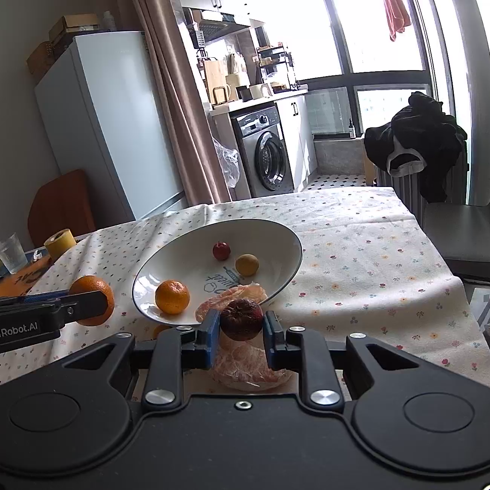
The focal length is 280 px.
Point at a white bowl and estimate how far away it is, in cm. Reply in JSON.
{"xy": [188, 261], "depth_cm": 39.5}
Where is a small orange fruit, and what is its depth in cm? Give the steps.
Pixel: (171, 293)
Edges: (156, 289), (187, 305)
Apparent size = sqrt((187 - 156)^2 + (305 - 289)^2) = 35 px
True size ≈ 3.9 cm
Distance from the camera = focal length * true size / apparent size = 280 * 3.9 / 35 = 31.2 cm
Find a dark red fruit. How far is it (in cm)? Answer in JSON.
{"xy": [242, 315], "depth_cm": 13.6}
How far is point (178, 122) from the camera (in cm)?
121.5
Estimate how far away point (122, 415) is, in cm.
4.7
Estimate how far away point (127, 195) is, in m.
1.083
